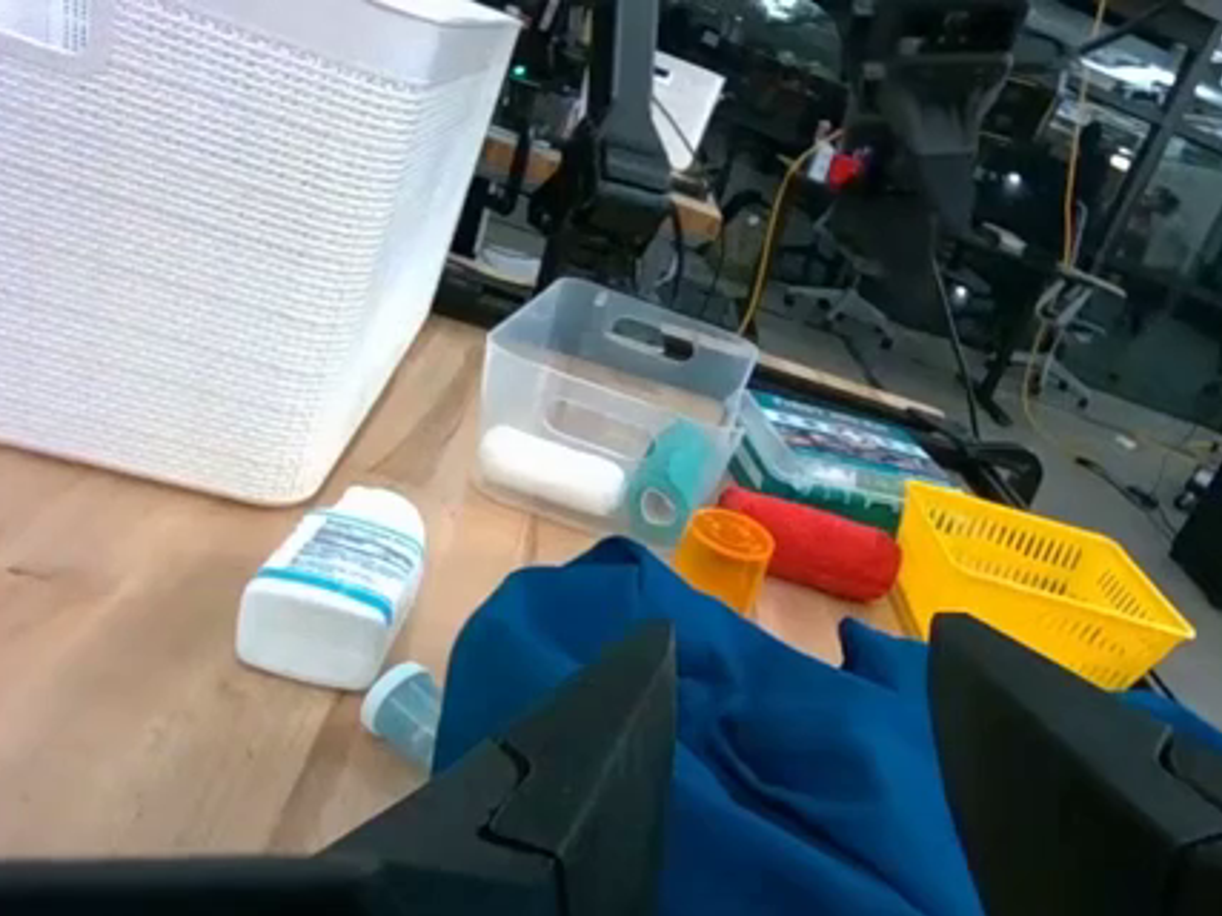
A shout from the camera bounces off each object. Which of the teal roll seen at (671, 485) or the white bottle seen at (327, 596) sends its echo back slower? the teal roll
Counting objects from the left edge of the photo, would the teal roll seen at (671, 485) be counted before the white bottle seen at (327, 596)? no
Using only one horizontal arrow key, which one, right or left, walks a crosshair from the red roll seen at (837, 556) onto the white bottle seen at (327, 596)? left
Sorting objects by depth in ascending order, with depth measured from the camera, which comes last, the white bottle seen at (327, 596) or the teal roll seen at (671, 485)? the teal roll
